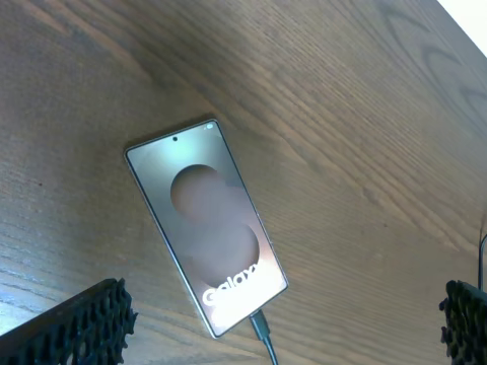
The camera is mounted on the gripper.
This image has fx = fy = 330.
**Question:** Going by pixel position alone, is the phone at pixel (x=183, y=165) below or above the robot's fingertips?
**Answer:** Above.

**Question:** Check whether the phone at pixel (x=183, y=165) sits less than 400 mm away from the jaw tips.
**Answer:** Yes.

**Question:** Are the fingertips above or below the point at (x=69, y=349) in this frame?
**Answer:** Above.

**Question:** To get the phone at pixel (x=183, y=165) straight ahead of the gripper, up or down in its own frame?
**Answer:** Down.

